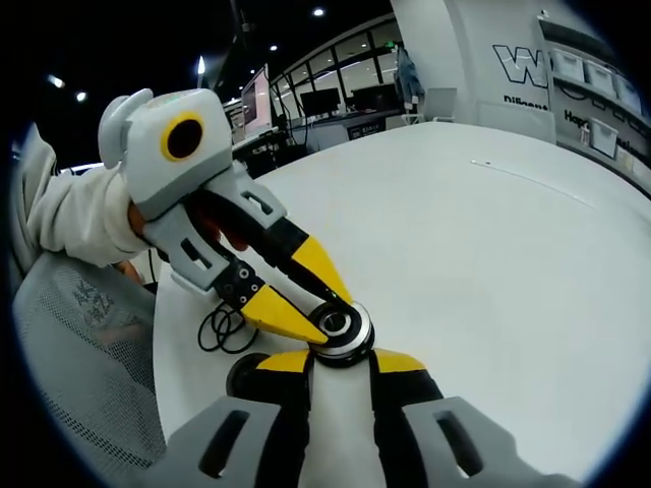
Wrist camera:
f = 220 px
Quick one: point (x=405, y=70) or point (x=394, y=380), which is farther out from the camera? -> point (x=405, y=70)
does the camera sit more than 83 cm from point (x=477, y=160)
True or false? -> False
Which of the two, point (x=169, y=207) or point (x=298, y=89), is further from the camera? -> point (x=298, y=89)
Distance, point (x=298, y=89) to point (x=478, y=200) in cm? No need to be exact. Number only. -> 570
